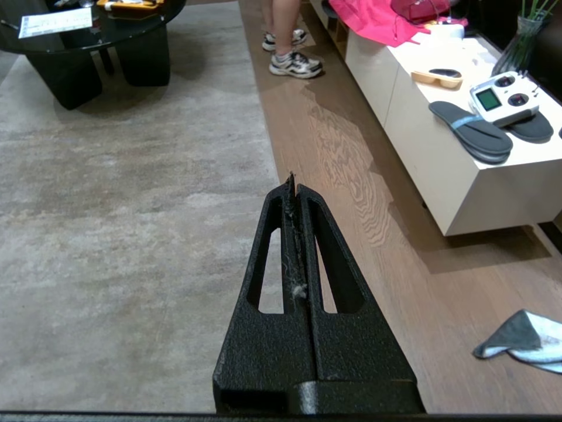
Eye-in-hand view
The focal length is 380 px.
Comparing point (320, 104) and point (172, 329), the smaller distance from the camera belongs to point (172, 329).
Comparing how far point (311, 47) and point (106, 250) are from the camera, the farther is point (311, 47).
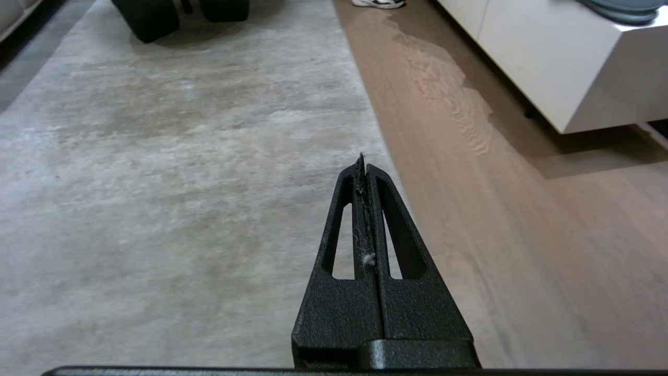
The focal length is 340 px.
Comparing point (340, 135) and point (330, 27), the smaller distance from the camera belongs to point (340, 135).
Comparing how far point (438, 136) and point (175, 346) are from the camera, the farther is point (438, 136).
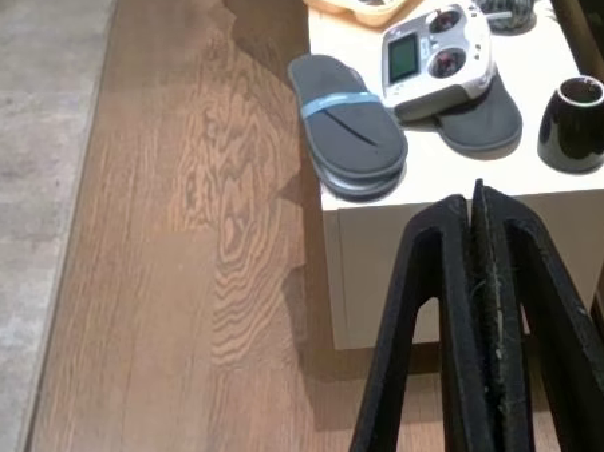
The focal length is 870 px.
Comparing point (26, 197) and point (581, 141), the smaller distance from the camera belongs to point (581, 141).
Comparing how far point (0, 436) and point (522, 133) are from the camera, the farther is point (0, 436).
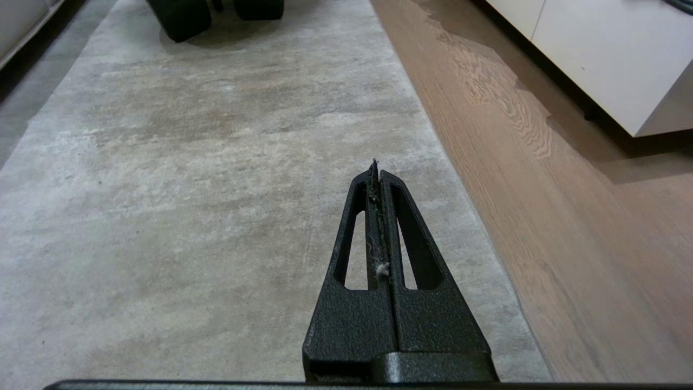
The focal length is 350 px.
Comparing point (371, 18) and point (530, 329), the smaller distance from the camera belongs to point (530, 329).
Comparing how far point (55, 47) and point (652, 168) are from the camera, the farther is point (55, 47).
